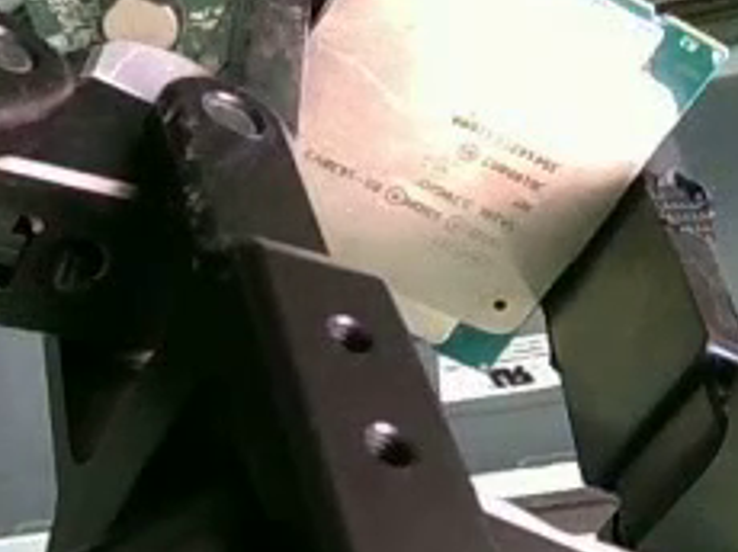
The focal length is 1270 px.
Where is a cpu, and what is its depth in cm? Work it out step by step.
Pixel: (489, 152)
Endpoints: (306, 35), (610, 214)
Size in pixels = sqrt((610 - 306)^2 + (214 - 35)^2) = 353 px
Physical size ≈ 4.2 cm
Depth = focal length * physical size / size in pixels = 1270 * 4.2 / 353 = 15.1 cm
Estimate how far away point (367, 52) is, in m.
0.140
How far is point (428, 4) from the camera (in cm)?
13.8
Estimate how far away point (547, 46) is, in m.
0.141
